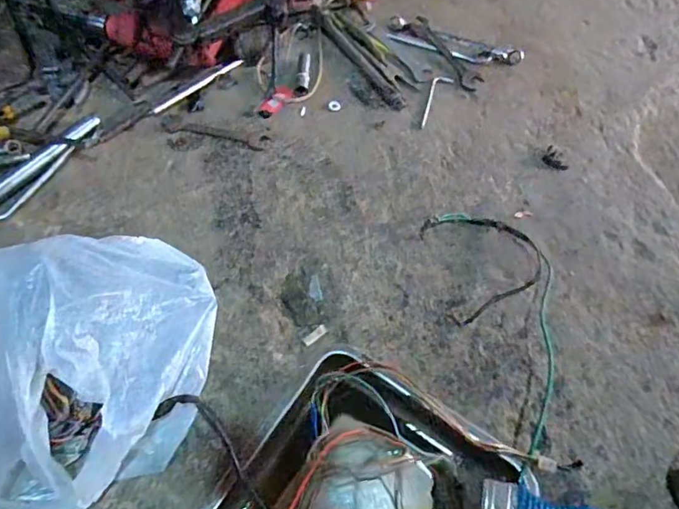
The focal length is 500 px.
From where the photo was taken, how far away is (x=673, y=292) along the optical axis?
0.673 meters

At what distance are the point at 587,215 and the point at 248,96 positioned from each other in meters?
0.533

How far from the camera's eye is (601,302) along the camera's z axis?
66.0 cm

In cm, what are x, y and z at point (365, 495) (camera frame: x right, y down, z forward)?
(2.6, 25.1, 52.4)

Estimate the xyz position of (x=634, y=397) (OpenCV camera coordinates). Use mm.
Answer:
(346, 168, 599)

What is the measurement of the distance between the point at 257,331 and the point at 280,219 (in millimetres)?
159

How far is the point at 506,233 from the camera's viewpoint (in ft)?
2.258

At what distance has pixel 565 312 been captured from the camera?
64.8cm

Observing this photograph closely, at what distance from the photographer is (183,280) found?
56.1cm

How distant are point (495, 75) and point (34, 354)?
77.1 centimetres

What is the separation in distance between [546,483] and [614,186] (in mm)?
441

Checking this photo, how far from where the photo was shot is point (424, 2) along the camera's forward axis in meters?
0.908

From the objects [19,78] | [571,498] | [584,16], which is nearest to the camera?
[571,498]

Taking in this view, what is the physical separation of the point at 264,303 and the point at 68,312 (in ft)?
0.745

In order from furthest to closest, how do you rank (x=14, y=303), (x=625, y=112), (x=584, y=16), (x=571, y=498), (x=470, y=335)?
(x=584, y=16) → (x=625, y=112) → (x=470, y=335) → (x=571, y=498) → (x=14, y=303)

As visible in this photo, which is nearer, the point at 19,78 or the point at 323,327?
the point at 323,327

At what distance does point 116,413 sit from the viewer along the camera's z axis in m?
0.458

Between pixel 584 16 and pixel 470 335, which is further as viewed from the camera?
pixel 584 16

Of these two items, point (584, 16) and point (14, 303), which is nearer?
point (14, 303)

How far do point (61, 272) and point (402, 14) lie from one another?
0.710 m

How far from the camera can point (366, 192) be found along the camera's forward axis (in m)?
0.710

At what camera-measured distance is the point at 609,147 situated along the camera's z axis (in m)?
0.785

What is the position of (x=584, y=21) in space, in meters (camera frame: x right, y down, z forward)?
(0.451, -0.429, 0.920)
